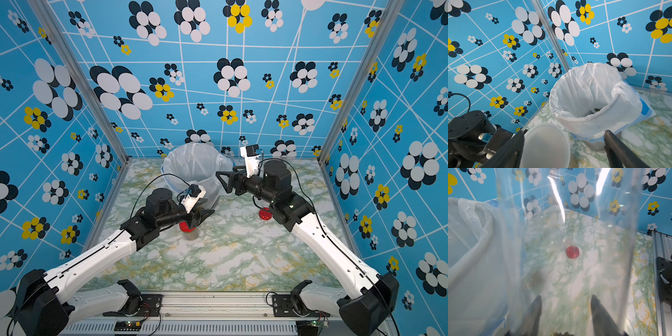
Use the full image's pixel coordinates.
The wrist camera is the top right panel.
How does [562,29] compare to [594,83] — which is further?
[562,29]

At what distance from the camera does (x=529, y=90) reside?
2.369ft

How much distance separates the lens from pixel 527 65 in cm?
67.9

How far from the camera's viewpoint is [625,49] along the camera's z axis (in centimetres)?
45.6

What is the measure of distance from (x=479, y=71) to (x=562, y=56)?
22.33 inches

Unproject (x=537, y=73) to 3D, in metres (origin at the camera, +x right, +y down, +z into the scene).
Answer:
(-0.175, -0.079, 0.730)

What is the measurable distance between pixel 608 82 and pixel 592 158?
29.1 centimetres

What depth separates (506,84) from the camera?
2.046 ft

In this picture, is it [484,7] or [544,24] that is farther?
[544,24]

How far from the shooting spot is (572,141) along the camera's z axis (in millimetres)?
461

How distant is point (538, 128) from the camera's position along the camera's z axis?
4.14 inches

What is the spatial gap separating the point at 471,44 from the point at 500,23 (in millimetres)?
182

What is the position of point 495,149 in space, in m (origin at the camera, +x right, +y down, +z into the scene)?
(-0.087, 0.083, 0.131)

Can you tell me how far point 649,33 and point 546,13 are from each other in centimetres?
58.9

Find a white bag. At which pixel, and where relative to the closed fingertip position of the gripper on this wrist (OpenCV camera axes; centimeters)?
[567,81], offset (3.1, -5.8, 30.2)

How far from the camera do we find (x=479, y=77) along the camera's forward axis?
0.539 m

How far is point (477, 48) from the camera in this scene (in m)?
0.508

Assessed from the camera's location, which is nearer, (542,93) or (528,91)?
(528,91)
